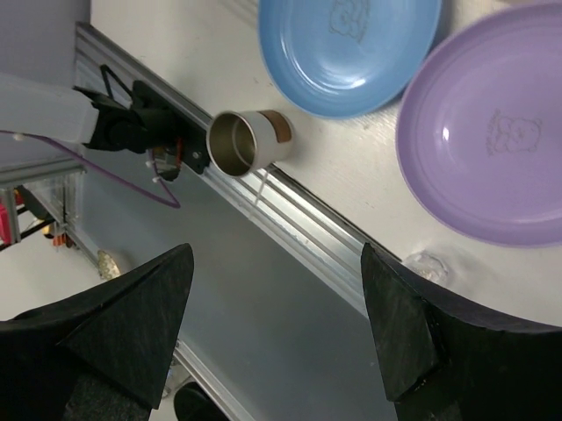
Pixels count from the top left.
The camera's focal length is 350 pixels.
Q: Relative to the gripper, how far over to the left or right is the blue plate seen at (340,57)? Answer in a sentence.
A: Centering the tool tip on the blue plate seen at (340,57) calls for a sideways translation of 0.060 m right.
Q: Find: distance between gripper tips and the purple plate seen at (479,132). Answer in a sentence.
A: The purple plate seen at (479,132) is located 0.266 m from the end effector's fingertips.
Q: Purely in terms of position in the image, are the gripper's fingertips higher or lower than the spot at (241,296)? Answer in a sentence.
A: In the image, the gripper's fingertips appear higher than the spot at (241,296).
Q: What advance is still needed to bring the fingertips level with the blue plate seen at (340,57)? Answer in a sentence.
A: The approach-axis offset between the TCP and the blue plate seen at (340,57) is 0.285 m.
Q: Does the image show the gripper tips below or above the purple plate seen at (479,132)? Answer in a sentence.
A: In the image, the gripper tips are below the purple plate seen at (479,132).
